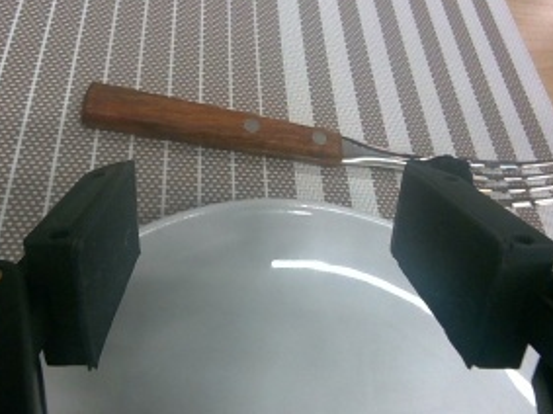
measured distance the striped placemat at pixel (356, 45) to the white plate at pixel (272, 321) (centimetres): 14.3
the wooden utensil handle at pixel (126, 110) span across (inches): 0.6
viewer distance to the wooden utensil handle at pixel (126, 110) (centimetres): 15.3
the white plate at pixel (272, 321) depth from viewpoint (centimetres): 13.7
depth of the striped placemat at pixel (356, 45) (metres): 0.209
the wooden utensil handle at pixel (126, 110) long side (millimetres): 98
